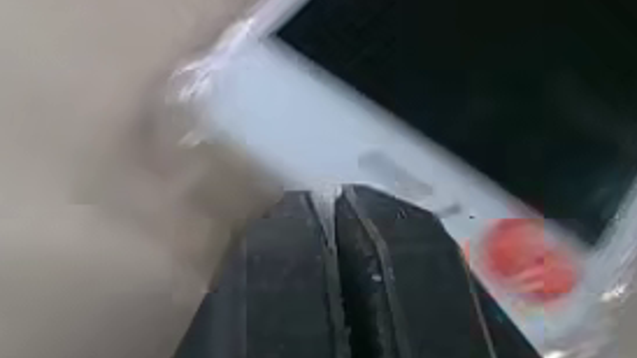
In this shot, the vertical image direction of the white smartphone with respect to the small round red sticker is up.
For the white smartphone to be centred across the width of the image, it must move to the left.
